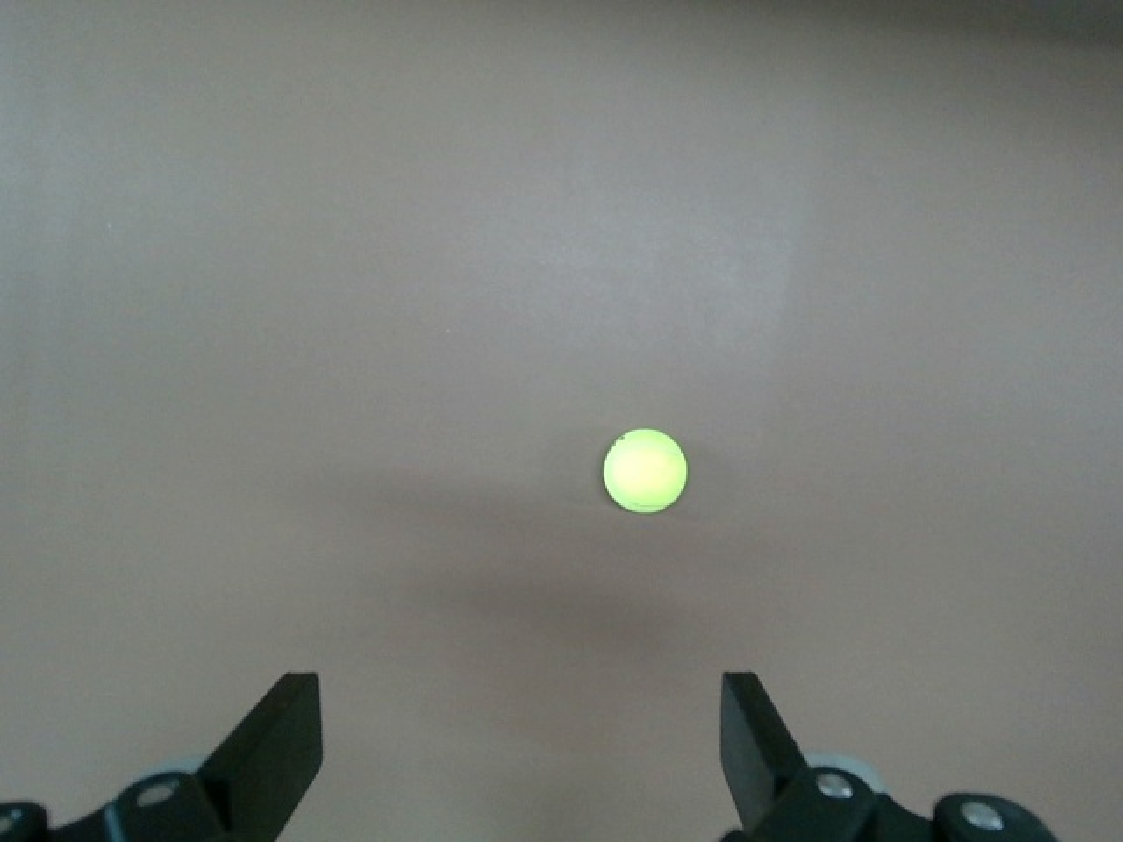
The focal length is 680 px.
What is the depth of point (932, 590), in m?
0.565
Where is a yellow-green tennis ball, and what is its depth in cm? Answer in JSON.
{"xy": [644, 463], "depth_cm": 52.4}
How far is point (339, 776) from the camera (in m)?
0.613
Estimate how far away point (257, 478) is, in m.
0.588
